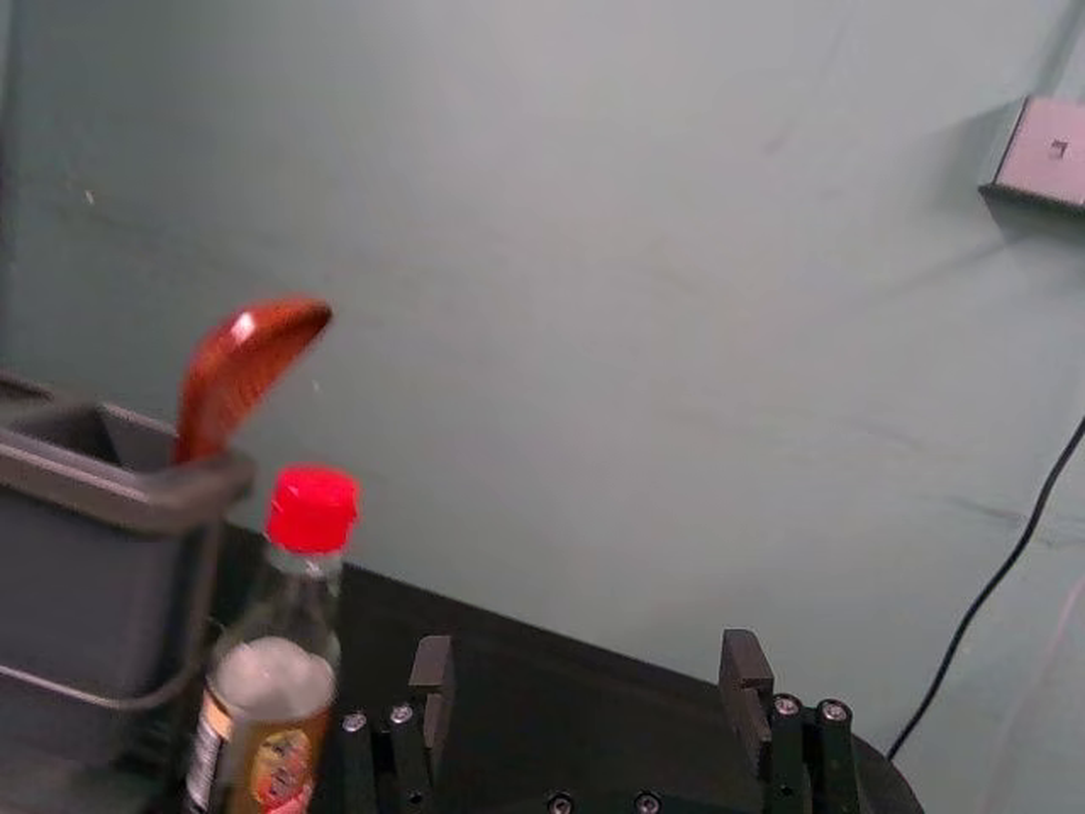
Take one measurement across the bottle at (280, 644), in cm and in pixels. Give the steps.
Actual size ≈ 4.4 cm
Endpoints: (224, 633), (337, 656)
Size in the image = √((337 - 224)² + (656 - 633)²) = 115 px
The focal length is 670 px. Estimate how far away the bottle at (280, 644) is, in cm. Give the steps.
Distance = focal length × actual size / size in the image = 670 × 4.4 / 115 = 25.6 cm
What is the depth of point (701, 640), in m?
0.81
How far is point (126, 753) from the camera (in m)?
0.26
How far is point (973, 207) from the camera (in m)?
0.68
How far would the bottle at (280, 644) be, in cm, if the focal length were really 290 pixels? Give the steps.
Distance = focal length × actual size / size in the image = 290 × 4.4 / 115 = 11.1 cm
